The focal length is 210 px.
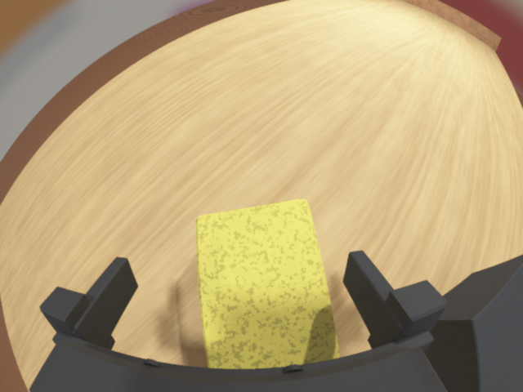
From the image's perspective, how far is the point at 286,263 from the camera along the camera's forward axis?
0.11 m

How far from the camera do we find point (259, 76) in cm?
25.1

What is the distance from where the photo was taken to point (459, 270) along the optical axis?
0.385ft

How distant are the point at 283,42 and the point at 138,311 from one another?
419 millimetres

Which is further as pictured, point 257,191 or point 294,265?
point 257,191

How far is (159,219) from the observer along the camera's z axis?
16.8 cm

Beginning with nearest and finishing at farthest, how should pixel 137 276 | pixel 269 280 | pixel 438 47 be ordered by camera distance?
pixel 269 280
pixel 137 276
pixel 438 47

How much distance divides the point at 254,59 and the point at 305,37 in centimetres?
12.8

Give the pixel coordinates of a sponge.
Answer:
[263, 288]

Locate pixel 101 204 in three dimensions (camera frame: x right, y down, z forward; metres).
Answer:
(-0.171, 0.009, 0.183)

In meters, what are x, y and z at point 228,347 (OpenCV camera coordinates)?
(-0.017, 0.080, 0.092)

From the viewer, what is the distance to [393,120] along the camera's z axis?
19.7 centimetres

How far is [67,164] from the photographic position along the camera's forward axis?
0.23m

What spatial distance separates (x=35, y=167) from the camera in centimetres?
24.6

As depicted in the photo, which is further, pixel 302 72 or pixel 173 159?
pixel 302 72

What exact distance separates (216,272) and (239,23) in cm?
53.1

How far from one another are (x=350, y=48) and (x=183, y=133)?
12.22 inches

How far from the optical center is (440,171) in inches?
6.39
